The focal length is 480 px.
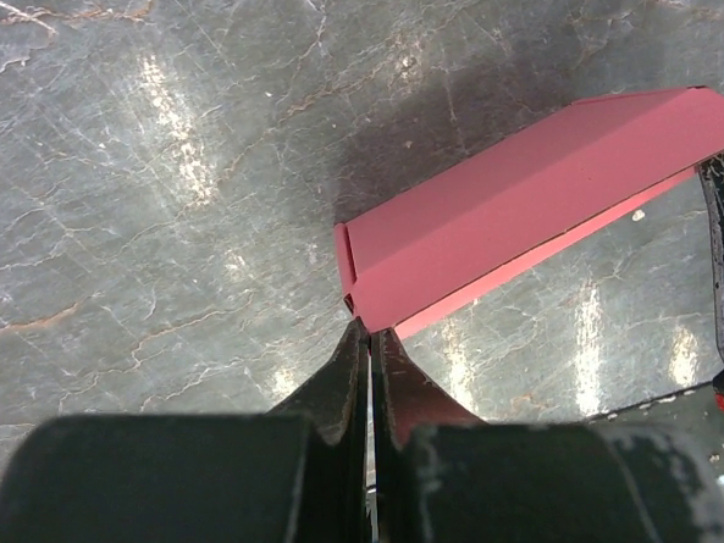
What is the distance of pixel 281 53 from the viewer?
187 mm

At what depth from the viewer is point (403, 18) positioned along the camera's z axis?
188 millimetres

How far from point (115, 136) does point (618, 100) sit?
0.625 ft

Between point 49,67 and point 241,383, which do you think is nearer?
point 49,67

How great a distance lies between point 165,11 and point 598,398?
326 mm

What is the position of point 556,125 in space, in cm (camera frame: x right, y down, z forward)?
(7.9, -5.9, 19.0)

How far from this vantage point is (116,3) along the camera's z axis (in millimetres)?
171

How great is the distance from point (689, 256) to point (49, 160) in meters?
0.326

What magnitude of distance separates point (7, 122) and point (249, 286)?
11.3 cm

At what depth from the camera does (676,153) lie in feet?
0.438

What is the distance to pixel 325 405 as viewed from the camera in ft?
0.274

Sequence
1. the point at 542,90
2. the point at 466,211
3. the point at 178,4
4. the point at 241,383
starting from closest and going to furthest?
the point at 466,211
the point at 178,4
the point at 542,90
the point at 241,383

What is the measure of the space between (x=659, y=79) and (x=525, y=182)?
129 mm

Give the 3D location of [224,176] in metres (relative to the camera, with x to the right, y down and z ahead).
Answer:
(-0.059, -0.041, 0.206)

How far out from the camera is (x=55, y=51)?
0.574 ft

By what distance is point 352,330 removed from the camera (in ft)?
0.451

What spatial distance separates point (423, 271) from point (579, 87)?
13.7 centimetres

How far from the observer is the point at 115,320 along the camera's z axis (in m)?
0.230

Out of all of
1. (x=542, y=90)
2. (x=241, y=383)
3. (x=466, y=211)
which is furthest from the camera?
(x=241, y=383)

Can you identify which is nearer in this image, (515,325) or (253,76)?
(253,76)

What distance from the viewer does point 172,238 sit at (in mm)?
215

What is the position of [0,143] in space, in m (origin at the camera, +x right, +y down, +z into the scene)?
(-0.138, -0.049, 0.186)

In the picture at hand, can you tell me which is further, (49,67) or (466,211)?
(49,67)
